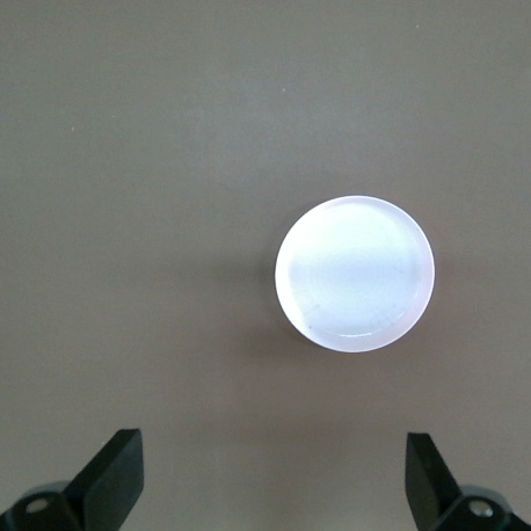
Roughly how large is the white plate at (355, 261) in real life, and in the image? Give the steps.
Actual size ~ 18.4 cm
Edges: (298, 330), (410, 218)
Size in pixels = sqrt((410 - 298)**2 + (330 - 218)**2) = 158 px
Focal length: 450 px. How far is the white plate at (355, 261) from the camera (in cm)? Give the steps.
Depth = focal length * actual size / size in pixels = 450 * 18.4 / 158 = 52.4 cm
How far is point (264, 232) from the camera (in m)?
0.527
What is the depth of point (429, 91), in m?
0.498
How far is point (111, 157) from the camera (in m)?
0.507
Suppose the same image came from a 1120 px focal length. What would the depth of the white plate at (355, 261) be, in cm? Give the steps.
Depth = focal length * actual size / size in pixels = 1120 * 18.4 / 158 = 130.4 cm
